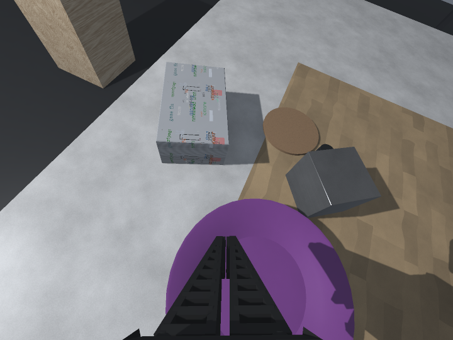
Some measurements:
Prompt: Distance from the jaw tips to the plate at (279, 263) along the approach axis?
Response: 2.8 inches more.

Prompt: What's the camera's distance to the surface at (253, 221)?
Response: About 9.3 inches.

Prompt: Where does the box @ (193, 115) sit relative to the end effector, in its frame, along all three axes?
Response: 1.6 inches left, 3.1 inches up and 5.1 inches forward in the gripper frame.

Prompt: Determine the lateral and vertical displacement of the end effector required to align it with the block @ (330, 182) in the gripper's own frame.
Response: 4.3 inches right and 0.5 inches up, roughly.

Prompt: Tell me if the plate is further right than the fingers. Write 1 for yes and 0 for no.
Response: 1

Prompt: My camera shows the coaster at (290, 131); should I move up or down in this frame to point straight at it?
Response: Shift up.

